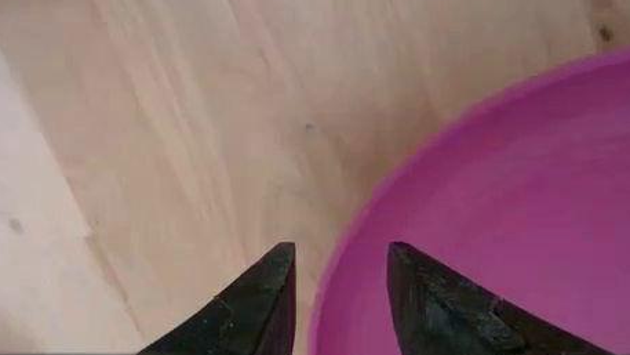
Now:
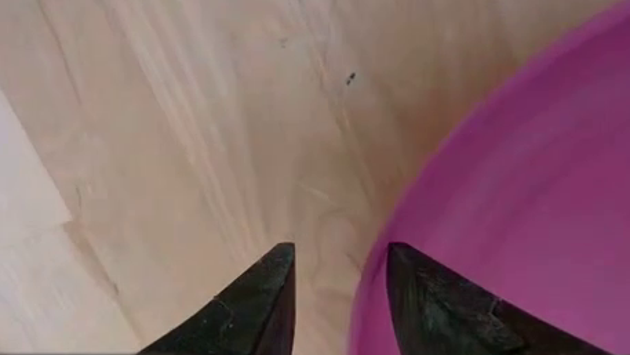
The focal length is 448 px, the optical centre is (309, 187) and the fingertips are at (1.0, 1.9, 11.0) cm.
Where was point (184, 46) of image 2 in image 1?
[180, 101]
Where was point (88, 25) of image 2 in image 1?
[109, 85]
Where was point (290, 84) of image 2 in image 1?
[260, 131]
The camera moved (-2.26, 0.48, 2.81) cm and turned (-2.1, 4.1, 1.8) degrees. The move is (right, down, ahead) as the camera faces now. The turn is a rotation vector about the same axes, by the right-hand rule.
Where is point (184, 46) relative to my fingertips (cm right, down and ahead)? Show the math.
In image 1: (180, 101)
Lens distortion: small
Corrected for the turn = (180, 101) rotated by (2.1, -4.1, -1.8) degrees = (140, 86)
Disparity in x = 140 − 184 = -44 px
Pixels from centre = 140 − 309 = -169 px
Depth = (focal length × move right − pixels from centre × move ahead) / disparity = (448 × (-2.26) − (-169) × 2.81) / (-44) = (-1012.48 − (-474.89)) / (-44) = -537.59 / (-44) = 12.2 cm
Right of the camera = (x − centre x) × depth / focal length = (184 − 309) × 12.2 / 448 = -3.4 cm
Down from the camera = (y − centre y) × depth / focal length = (46 − 187) × 12.2 / 448 = -3.8 cm
Offset = (right, down, depth) − fingertips = (-3.4, -3.8, 12.2) − (1.0, 1.9, 11.0) = (-4.4, -5.7, 1.2) cm
Is that point where the fingertips would close? no
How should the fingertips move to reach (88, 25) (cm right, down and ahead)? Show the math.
In image 1: (109, 85)
Lens distortion: small
Corrected for the turn = (109, 85) rotated by (2.1, -4.1, -1.8) degrees = (64, 71)
Disparity in y = 71 − 25 = 46 px
Pixels from centre = 71 − 187 = -116 px
Depth = (focal length × move down − pixels from centre × move ahead) / disparity = (448 × 0.48 − (-116) × 2.81) / 46 = (215.04 − (-325.96)) / 46 = 541 / 46 = 11.8 cm
Right of the camera = (x − centre x) × depth / focal length = (88 − 309) × 11.8 / 448 = -5.8 cm
Down from the camera = (y − centre y) × depth / focal length = (25 − 187) × 11.8 / 448 = -4.3 cm
Offset = (right, down, depth) − fingertips = (-5.8, -4.3, 11.8) − (1.0, 1.9, 11.0) = (-6.8, -6.2, 0.8) cm
Is that point where the fingertips would close? no
